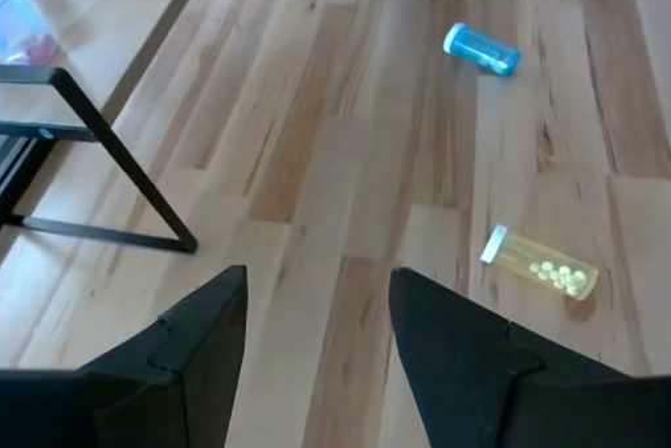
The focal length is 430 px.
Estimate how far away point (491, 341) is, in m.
0.068
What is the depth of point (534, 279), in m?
0.277
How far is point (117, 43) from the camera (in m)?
0.258
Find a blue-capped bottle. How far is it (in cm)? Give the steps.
Location: (467, 44)
Edge pixels: (448, 34), (514, 67)
Apparent size = sqrt((514 - 448)^2 + (67 - 34)^2) = 74 px
True size ≈ 6.4 cm
Depth = focal length * true size / apparent size = 430 * 6.4 / 74 = 37.2 cm
